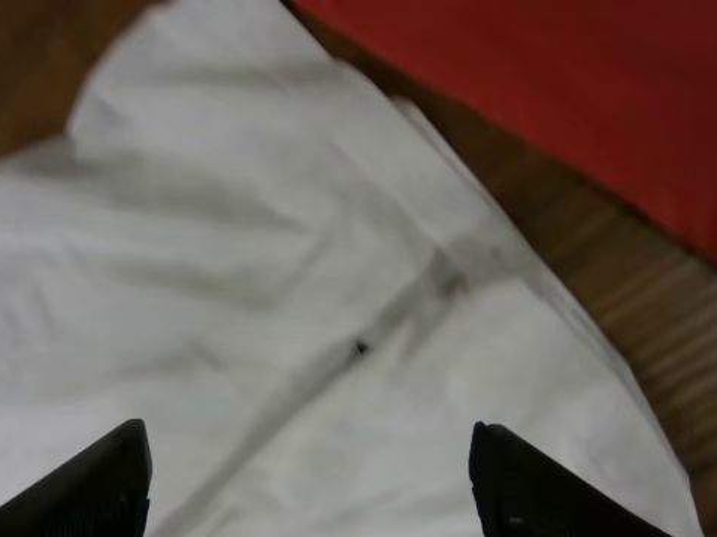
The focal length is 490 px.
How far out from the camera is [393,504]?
216 millimetres

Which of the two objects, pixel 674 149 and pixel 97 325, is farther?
pixel 97 325

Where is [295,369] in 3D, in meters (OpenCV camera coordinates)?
(-0.029, 0.045, 0.214)

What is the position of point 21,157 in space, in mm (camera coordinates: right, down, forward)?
(-164, -54, 222)

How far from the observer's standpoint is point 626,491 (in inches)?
7.87

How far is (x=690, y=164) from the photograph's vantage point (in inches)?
7.02

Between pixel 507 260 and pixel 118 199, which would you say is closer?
pixel 507 260

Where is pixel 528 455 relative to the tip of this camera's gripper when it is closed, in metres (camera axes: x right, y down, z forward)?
(0.034, -0.005, -0.016)

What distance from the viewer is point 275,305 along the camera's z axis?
0.212 meters

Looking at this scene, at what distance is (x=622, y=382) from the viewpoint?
194mm

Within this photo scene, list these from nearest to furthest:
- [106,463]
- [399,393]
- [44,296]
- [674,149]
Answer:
[106,463], [674,149], [399,393], [44,296]

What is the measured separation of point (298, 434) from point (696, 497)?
0.525 ft

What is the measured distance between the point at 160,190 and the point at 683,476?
9.63 inches

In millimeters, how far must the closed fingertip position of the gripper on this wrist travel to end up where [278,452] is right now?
139

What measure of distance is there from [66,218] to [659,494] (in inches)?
11.13

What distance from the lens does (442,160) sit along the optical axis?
0.634 ft

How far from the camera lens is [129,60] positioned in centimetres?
20.7

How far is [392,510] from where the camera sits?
0.710ft

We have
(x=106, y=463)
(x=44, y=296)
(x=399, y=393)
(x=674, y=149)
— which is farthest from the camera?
(x=44, y=296)

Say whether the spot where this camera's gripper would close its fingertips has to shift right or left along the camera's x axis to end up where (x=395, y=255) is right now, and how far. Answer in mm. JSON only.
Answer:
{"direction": "right", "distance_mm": 22}

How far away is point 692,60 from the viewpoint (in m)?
0.174

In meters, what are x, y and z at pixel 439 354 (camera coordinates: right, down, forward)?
(0.033, 0.036, 0.204)

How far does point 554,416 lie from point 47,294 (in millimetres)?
240

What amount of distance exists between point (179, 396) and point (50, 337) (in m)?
0.076

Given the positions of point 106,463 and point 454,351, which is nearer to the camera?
point 106,463

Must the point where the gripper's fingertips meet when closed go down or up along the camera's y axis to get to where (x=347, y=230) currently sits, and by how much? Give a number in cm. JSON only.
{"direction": "up", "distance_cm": 5.0}

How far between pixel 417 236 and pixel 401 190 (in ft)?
0.065
